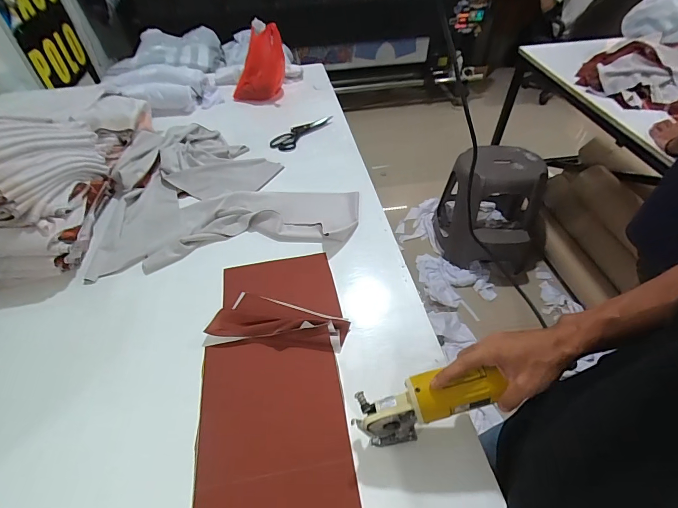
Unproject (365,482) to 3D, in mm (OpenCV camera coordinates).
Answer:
(36, 307, 479)

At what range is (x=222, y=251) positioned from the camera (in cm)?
77.2

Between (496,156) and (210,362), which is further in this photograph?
(496,156)

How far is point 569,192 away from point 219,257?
162.7 cm

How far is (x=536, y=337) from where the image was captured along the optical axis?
0.448m

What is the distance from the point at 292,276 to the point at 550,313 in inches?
56.74

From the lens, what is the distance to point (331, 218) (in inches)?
32.49

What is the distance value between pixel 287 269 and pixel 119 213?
435 mm

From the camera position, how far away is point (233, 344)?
24.19 inches

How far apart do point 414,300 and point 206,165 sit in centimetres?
67.1

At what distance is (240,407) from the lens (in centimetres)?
55.4

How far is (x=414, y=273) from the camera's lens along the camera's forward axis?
184.1 cm

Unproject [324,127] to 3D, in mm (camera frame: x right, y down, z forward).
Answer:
(-45, -389, 1094)

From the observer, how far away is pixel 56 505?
1.632ft

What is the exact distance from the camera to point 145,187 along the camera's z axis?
0.902 m

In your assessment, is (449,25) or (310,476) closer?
(310,476)

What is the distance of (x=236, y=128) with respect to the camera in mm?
1326

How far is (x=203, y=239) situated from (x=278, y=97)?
739 millimetres

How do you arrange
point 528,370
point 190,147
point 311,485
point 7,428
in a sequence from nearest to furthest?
point 528,370 < point 311,485 < point 7,428 < point 190,147

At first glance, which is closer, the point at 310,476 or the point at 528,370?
the point at 528,370

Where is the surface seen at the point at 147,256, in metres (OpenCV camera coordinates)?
(-0.407, 0.005, 0.758)

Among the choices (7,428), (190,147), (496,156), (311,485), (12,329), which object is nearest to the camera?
(311,485)

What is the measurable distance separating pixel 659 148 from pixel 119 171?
4.896ft
